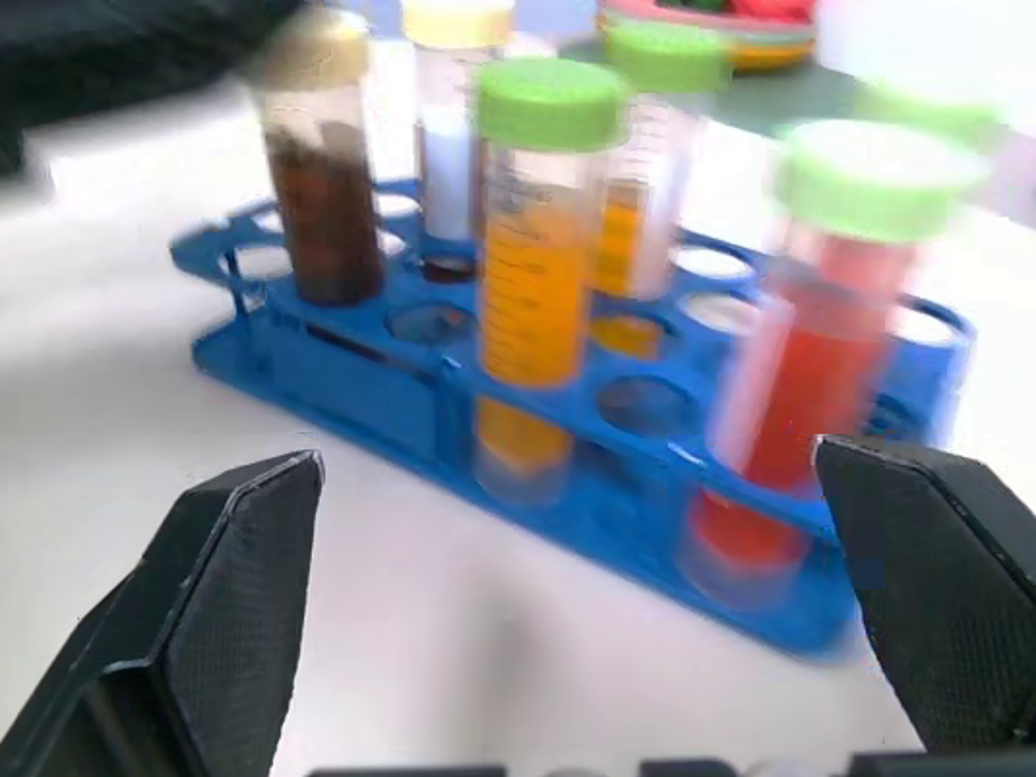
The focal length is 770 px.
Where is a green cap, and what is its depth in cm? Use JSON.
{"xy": [548, 105], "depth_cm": 16.1}
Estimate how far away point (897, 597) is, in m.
0.084
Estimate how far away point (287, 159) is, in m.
0.210
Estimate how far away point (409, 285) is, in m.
0.247
